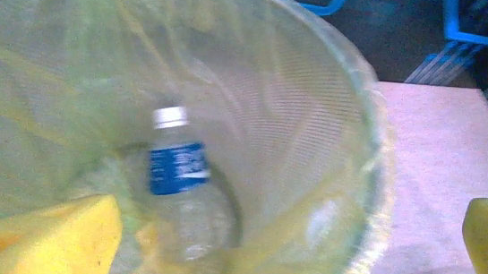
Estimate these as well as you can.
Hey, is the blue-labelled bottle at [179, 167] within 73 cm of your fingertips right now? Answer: Yes.
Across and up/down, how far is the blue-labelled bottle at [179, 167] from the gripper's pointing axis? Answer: 12.8 cm to the left, 19.0 cm down.
